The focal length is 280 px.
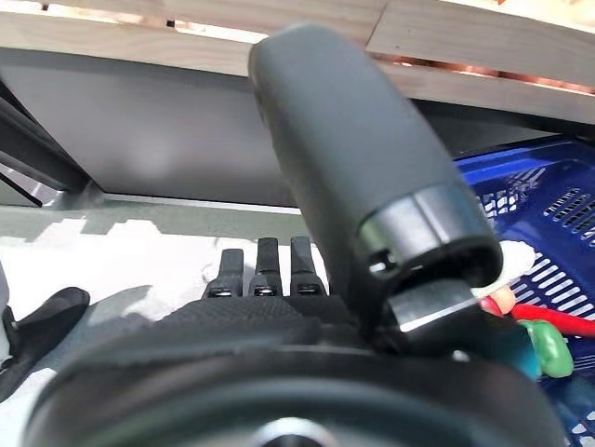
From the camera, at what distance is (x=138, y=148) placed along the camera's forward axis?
51.0 cm

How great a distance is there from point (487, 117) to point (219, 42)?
346mm

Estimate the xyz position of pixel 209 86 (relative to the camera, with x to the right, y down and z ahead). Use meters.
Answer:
(-0.107, -0.165, 0.354)

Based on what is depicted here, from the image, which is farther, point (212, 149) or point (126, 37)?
point (212, 149)

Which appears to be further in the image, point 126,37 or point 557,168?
point 557,168

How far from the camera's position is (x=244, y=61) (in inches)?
12.19

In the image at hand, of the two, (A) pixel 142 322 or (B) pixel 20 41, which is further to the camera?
(A) pixel 142 322

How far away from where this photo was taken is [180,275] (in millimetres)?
545

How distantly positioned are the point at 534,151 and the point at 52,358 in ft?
2.545

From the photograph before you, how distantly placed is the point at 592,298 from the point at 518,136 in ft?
0.850

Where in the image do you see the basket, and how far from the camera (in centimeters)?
(548,213), 45.1 centimeters

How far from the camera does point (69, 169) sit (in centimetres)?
66.4

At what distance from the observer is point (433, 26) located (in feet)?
0.850

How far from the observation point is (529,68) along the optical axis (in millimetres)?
294

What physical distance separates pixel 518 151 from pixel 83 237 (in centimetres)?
79.8

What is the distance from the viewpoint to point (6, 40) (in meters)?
0.299

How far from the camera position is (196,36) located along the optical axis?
0.285 metres

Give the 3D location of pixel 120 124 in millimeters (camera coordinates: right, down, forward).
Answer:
(-277, -148, 447)
